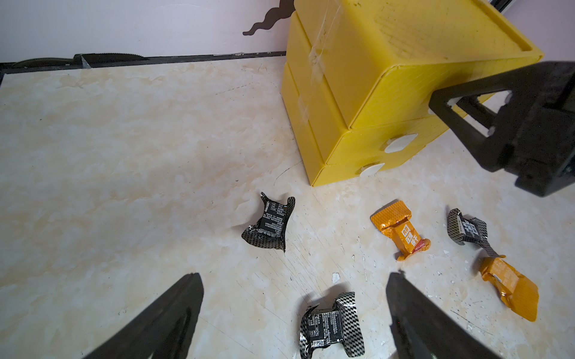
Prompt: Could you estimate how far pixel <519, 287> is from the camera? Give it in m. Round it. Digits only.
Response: 0.31

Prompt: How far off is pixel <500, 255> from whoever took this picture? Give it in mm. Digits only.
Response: 324

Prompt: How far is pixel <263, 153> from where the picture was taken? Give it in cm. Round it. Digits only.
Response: 35

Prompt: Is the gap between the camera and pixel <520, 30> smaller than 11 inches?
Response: no

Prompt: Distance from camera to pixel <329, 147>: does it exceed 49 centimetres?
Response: no

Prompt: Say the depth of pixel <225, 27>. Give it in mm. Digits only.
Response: 426

